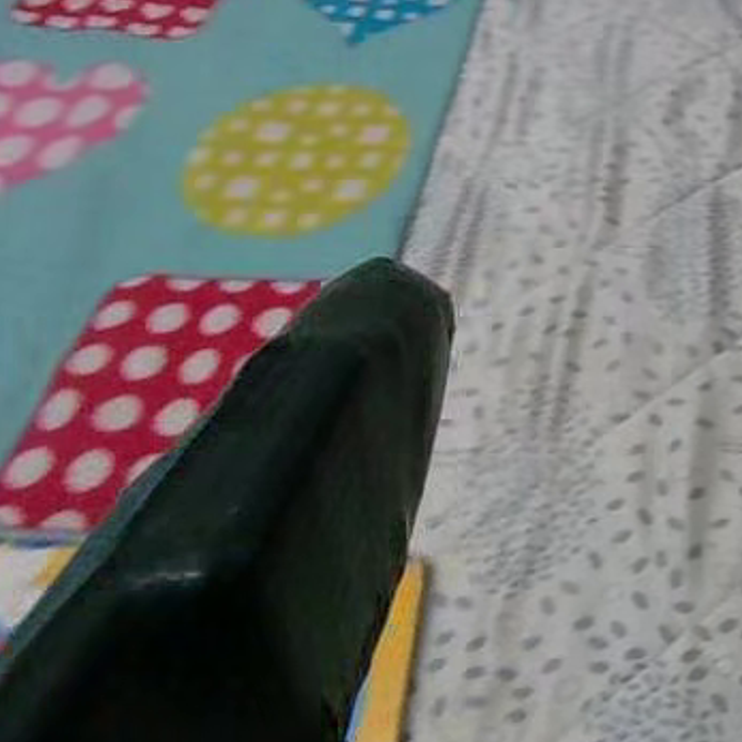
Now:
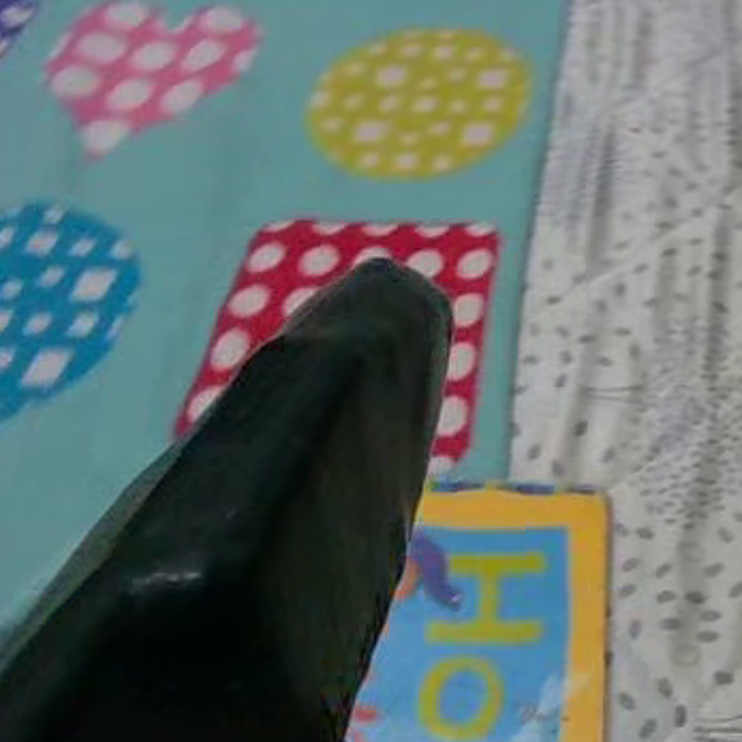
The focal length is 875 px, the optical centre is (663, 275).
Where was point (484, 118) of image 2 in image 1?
[359, 174]
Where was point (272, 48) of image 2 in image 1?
[158, 105]
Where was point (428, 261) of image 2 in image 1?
[276, 319]
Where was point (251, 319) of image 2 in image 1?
[87, 378]
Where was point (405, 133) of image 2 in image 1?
[277, 190]
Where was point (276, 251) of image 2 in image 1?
[126, 308]
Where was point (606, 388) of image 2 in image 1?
[445, 450]
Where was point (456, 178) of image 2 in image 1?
[322, 235]
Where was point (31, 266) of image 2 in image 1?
out of view
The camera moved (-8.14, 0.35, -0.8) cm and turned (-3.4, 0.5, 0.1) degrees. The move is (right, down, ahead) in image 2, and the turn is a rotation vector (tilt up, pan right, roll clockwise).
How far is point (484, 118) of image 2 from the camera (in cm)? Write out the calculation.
Match in image 1: (359, 174)
Lens distortion: small
Without the rotation = (359, 174) rotated by (3.4, -0.5, -0.1) degrees = (348, 121)
Disparity in x = 348 - 484 = -136 px
Pixels from centre = 348 - 663 = -315 px
Depth = (focal length × move right - pixels from centre × move ahead) / disparity = (875 × (-8.14) - (-315) × (-0.8)) / (-136) = (-7122.5 - 252) / (-136) = -7374.5 / (-136) = 54.2 cm
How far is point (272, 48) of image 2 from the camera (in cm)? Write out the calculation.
Match in image 1: (158, 105)
Lens distortion: small
Without the rotation = (158, 105) rotated by (3.4, -0.5, -0.1) degrees = (141, 50)
Disparity in x = 141 - 272 = -131 px
Pixels from centre = 141 - 663 = -522 px
Depth = (focal length × move right - pixels from centre × move ahead) / disparity = (875 × (-8.14) - (-522) × (-0.8)) / (-131) = (-7122.5 - 417.6) / (-131) = -7540.1 / (-131) = 57.6 cm
